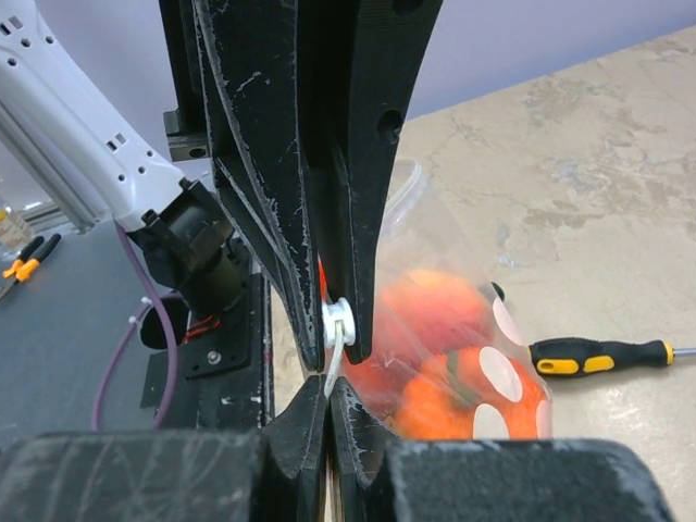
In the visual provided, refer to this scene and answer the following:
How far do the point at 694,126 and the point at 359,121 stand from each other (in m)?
0.568

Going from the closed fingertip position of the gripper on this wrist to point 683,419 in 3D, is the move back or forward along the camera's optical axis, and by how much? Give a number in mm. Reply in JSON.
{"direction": "forward", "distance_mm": 184}

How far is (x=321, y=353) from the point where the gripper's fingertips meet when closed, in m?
0.011

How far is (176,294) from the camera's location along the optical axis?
554mm

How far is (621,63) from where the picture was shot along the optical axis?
2.170 feet

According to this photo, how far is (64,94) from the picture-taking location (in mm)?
370

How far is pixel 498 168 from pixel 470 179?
0.122ft

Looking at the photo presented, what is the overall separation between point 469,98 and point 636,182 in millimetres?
305

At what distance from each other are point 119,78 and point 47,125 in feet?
0.995

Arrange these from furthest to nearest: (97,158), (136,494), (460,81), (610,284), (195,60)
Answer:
(460,81)
(610,284)
(97,158)
(195,60)
(136,494)

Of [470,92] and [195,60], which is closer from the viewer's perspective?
[195,60]

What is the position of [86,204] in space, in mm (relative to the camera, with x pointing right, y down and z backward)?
(-414, -88, -732)

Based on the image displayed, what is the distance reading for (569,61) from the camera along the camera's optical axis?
705mm

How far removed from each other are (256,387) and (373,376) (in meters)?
0.265

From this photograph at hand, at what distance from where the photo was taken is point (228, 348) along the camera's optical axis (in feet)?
1.567

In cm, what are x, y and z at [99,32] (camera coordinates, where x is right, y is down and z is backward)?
(-31.8, -29.3, -59.3)

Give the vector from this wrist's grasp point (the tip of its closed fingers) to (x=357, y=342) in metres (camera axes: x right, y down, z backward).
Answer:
(0.009, -0.011, -0.009)

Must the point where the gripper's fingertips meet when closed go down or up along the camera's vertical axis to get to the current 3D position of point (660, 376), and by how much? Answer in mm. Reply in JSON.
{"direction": "down", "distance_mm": 49}

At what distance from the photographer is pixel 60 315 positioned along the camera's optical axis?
0.600 metres

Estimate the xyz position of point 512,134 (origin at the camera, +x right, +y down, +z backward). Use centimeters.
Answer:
(21.2, -16.3, -61.5)

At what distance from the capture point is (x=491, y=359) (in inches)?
9.52

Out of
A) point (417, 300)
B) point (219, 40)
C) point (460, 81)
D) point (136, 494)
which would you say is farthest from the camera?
point (460, 81)

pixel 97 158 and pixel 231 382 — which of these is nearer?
pixel 97 158

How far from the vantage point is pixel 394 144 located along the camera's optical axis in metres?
0.135

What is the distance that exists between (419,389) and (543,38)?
0.641 m

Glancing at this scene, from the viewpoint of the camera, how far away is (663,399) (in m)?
0.342
